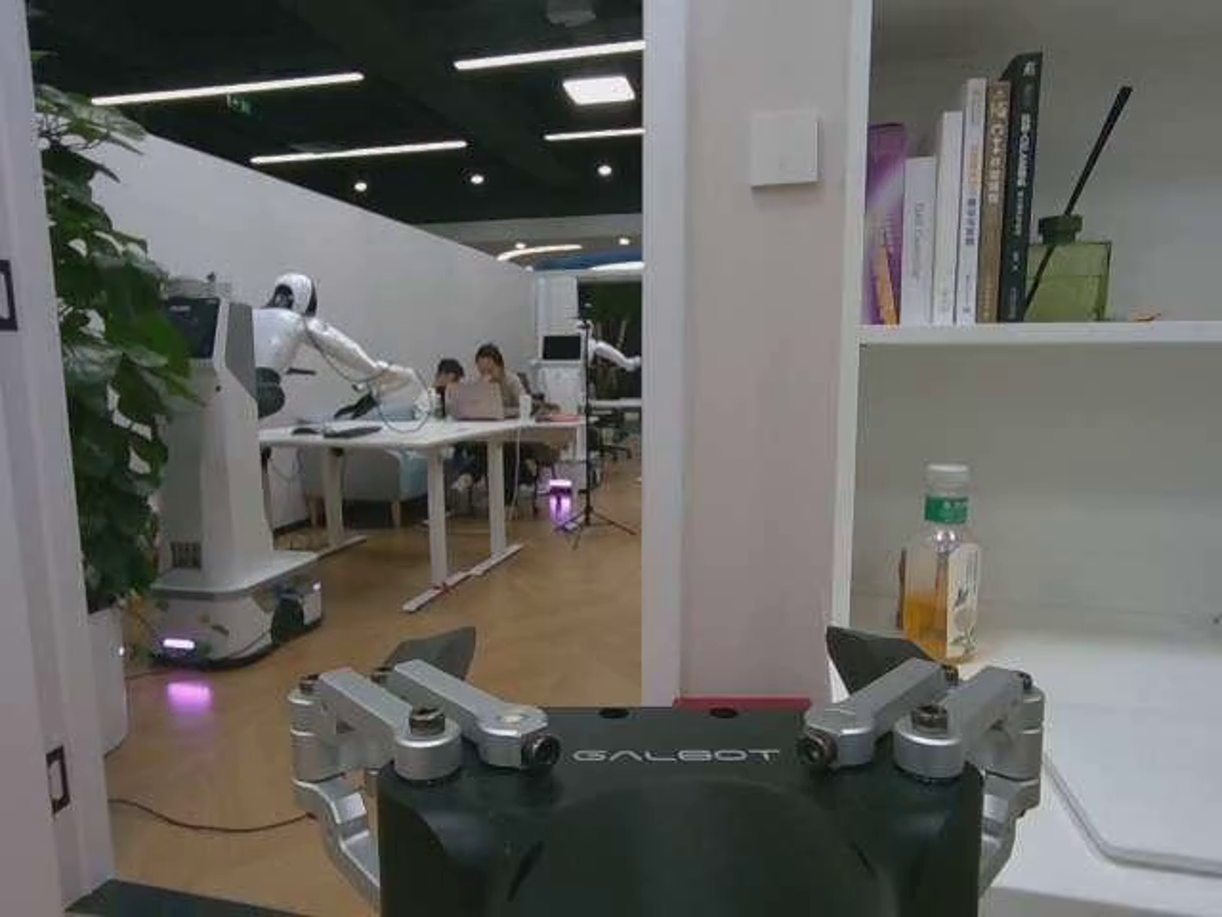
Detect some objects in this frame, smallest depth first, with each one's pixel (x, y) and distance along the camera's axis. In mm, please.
black book: [1022, 73], 723 mm
white book: [974, 94], 733 mm
brown book: [993, 191], 742 mm
white book: [949, 128], 744 mm
clear bottle: [942, 560], 753 mm
white desk: [1163, 673], 754 mm
white book: [921, 172], 762 mm
purple book: [886, 144], 767 mm
green glass bottle: [1074, 285], 791 mm
white light switch: [783, 144], 964 mm
green potted plant: [125, 363], 2051 mm
white desk: [428, 438], 3373 mm
laptop: [480, 400], 4785 mm
black tripod: [587, 516], 4880 mm

